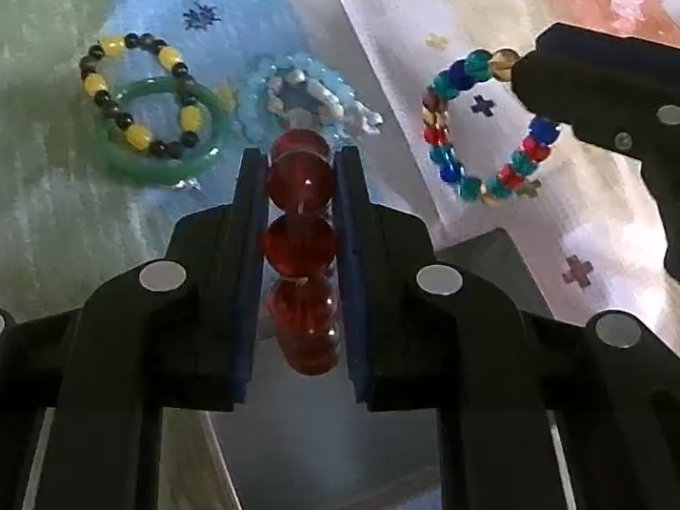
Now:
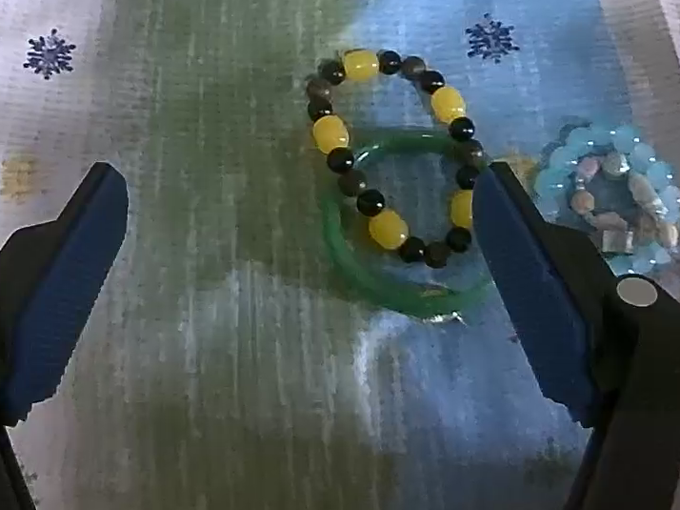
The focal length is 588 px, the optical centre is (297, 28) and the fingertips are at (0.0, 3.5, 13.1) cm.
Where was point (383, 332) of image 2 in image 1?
[146, 201]
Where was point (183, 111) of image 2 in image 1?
[6, 93]
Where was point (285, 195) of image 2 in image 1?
[75, 131]
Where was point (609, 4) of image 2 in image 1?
out of view
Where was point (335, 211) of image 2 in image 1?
[105, 132]
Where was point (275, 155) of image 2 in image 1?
[67, 110]
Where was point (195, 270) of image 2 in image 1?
[23, 181]
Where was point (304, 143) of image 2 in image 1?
[84, 99]
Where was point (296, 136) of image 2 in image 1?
[79, 96]
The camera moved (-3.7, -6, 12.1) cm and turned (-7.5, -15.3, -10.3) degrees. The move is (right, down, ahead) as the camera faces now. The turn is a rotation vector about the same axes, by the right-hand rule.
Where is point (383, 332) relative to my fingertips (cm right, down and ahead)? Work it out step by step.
In image 1: (146, 201)
Lens distortion: too large to triangulate
Depth by eye ≈ 17.4 cm
Right of the camera ≈ 2.8 cm
Down from the camera ≈ 10.0 cm
Offset = (right, down, depth) − fingertips = (2.8, 10.0, 17.4) − (0.0, 3.5, 13.1) = (2.8, 6.5, 4.3) cm
Between the fingers? no
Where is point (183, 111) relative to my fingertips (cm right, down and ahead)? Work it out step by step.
In image 1: (6, 93)
Lens distortion: large, but it mostly cancels out here
Corrected for the turn = (6, 93) rotated by (7.5, 15.3, 10.3) degrees = (182, -22)
Shift in y = -22 − 111 = -133 px
Pixels from centre = -22 − 28 = -50 px
Depth = (focal length × move down − pixels from centre × move ahead) ÷ shift = (588 × (-6) − (-50) × 12.1) ÷ (-133) = (-3528 − (-605)) ÷ (-133) = -2923 ÷ (-133) = 22.0 cm
Right of the camera = (x − centre x) × depth ÷ focal length = (183 − 297) × 22.0 ÷ 588 = -4.3 cm
Down from the camera = (y − centre y) × depth ÷ focal length = (111 − 28) × 22.0 ÷ 588 = 3.1 cm
Offset = (right, down, depth) − fingertips = (-4.3, 3.1, 22.0) − (0.0, 3.5, 13.1) = (-4.3, -0.4, 8.9) cm
Between the fingers? no
